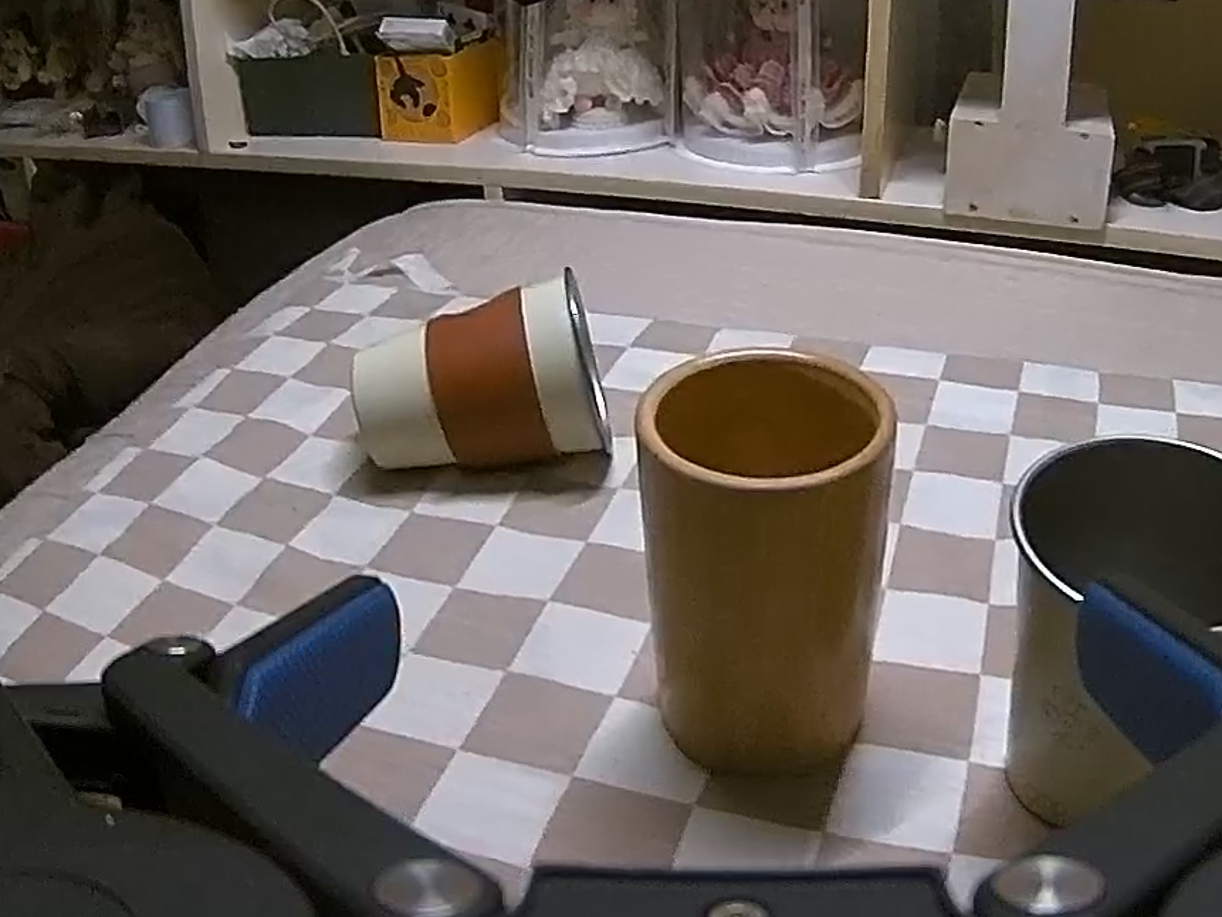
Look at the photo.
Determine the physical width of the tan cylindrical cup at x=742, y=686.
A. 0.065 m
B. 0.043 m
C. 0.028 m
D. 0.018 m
A
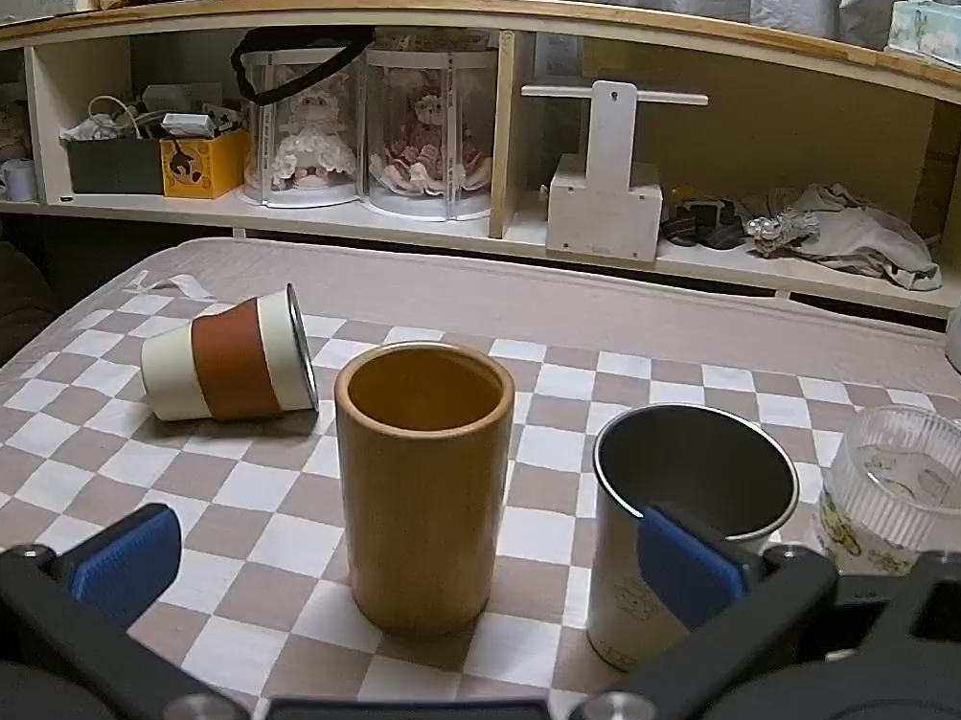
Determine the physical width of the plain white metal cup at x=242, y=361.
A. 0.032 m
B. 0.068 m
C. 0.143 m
B
